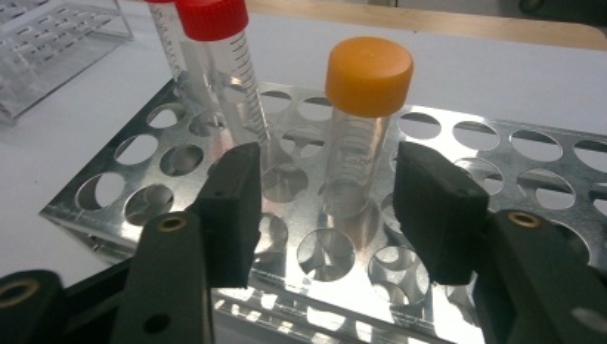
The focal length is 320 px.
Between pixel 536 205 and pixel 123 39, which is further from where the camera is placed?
pixel 123 39

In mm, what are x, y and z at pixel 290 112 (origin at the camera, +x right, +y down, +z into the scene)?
(-6, -28, 152)

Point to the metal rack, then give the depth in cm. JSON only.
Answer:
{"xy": [510, 149], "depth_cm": 12.9}

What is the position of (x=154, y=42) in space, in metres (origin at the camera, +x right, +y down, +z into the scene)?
(-0.167, -0.145, 0.357)

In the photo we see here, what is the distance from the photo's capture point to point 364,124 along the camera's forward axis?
3.32 inches

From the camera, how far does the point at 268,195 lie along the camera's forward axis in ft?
0.403

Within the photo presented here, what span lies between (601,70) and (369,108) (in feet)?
1.067

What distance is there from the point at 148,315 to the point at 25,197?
0.801ft

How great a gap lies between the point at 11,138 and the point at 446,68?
381 mm

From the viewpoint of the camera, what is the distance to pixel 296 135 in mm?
143

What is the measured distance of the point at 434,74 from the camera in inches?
11.41

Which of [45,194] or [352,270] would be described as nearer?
[352,270]

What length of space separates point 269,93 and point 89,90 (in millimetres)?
233

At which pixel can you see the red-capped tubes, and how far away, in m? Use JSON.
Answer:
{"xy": [214, 53], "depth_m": 0.105}

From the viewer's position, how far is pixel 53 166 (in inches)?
9.51

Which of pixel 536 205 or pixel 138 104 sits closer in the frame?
pixel 536 205

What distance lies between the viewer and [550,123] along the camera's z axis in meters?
0.241

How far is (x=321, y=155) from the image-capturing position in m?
0.132

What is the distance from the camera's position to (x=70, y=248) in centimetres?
19.6
